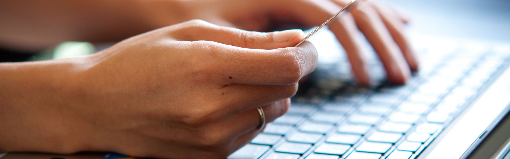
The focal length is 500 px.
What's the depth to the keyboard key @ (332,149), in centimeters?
Estimated at 22.1cm.
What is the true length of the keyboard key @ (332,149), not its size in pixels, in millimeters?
I'd say 16mm.
